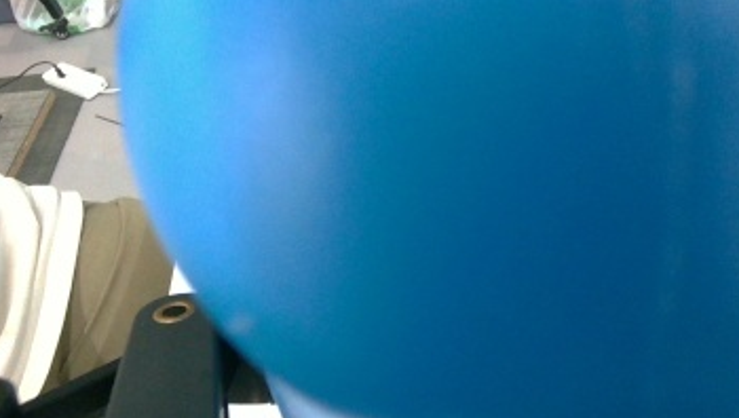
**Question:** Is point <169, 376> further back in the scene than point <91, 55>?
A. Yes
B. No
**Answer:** B

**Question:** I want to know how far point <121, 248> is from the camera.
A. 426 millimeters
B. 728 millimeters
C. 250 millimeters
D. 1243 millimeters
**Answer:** A

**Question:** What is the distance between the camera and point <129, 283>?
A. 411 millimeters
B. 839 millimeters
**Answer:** A

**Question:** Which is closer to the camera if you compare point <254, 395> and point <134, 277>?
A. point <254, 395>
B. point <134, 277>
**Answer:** A

